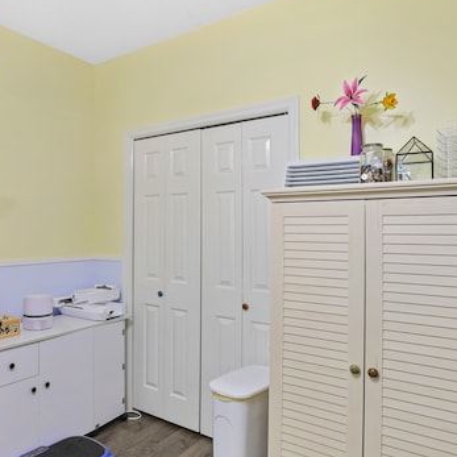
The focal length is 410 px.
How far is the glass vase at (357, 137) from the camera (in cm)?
205.1
